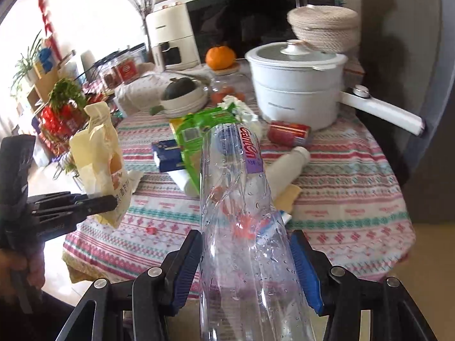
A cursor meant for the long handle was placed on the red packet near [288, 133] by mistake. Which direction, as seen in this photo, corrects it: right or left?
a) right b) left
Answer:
a)
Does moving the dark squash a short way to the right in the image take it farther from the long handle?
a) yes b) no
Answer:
b)
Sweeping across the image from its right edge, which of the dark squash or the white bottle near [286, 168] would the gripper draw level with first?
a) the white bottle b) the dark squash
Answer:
a)
